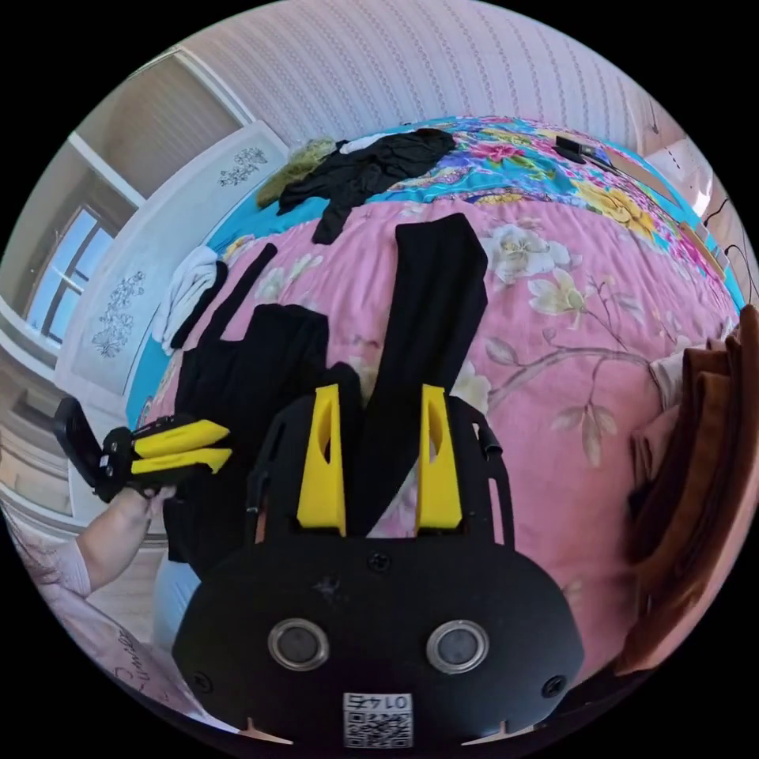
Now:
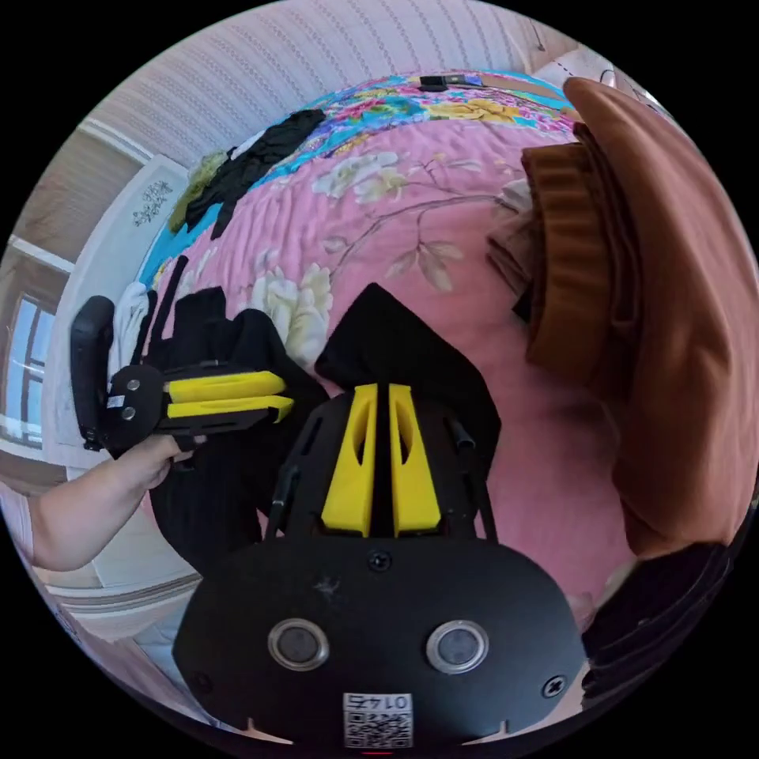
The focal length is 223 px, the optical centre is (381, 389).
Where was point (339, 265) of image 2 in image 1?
[504, 386]
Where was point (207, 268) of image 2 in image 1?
[305, 278]
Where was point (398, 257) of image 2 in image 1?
[566, 409]
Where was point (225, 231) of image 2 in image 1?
[336, 241]
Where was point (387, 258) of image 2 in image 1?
[557, 406]
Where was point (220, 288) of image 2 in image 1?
[325, 319]
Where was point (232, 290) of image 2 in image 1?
[344, 333]
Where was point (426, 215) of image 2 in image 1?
[601, 369]
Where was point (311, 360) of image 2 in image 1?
hidden
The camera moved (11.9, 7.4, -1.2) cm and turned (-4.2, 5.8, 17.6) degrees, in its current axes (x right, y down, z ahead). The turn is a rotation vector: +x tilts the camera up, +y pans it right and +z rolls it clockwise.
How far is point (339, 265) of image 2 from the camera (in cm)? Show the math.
Match in image 1: (504, 386)
Lens distortion: too large to triangulate
Depth by eye: about 19.5 cm
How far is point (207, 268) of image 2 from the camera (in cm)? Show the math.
Match in image 1: (305, 278)
Lens distortion: too large to triangulate
Depth by eye: about 30.2 cm
